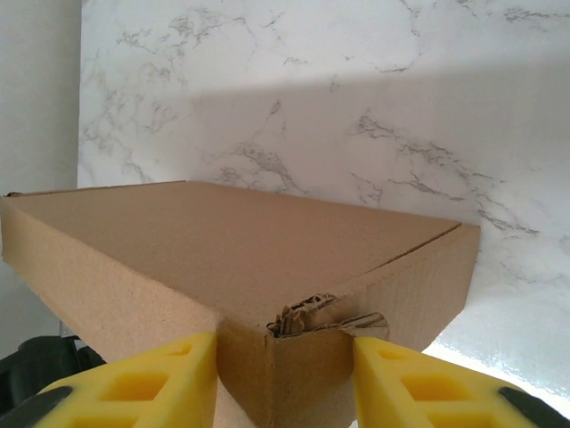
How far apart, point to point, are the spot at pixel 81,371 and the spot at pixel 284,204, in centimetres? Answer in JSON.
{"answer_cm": 33.8}
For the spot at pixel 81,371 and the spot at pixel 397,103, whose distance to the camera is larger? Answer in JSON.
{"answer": "spot at pixel 81,371"}
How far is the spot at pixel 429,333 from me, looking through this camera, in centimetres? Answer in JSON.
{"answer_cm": 16.0}
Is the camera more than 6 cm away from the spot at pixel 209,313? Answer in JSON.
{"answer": true}
